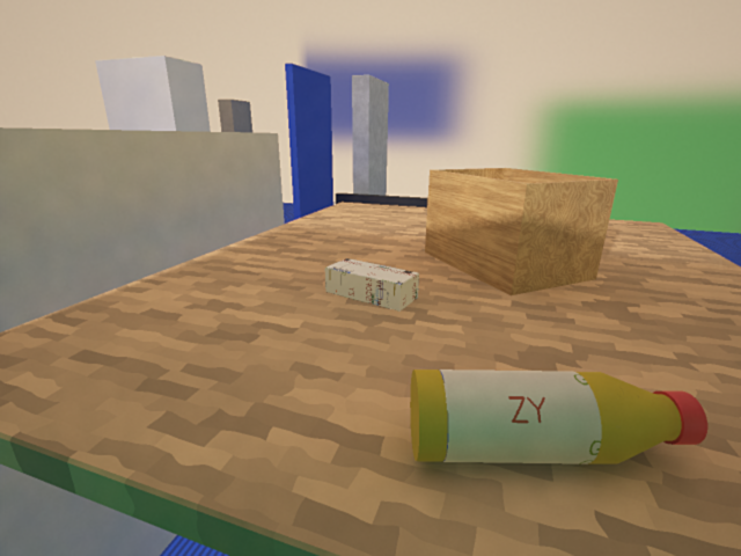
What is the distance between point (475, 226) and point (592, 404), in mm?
Approximately 336mm.
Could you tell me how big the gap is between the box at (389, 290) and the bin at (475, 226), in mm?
Approximately 109mm.
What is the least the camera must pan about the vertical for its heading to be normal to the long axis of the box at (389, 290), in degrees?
Approximately 32°.
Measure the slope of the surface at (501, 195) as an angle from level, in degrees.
Approximately 90°.
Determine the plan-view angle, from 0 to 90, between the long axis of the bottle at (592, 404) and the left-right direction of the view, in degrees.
Approximately 1°.
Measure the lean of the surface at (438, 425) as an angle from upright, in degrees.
Approximately 26°.
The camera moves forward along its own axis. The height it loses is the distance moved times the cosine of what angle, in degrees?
Approximately 70°.
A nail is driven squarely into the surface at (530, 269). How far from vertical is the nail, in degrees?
Approximately 90°.
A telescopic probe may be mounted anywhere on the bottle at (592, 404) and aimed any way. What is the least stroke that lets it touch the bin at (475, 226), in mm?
Approximately 223mm.
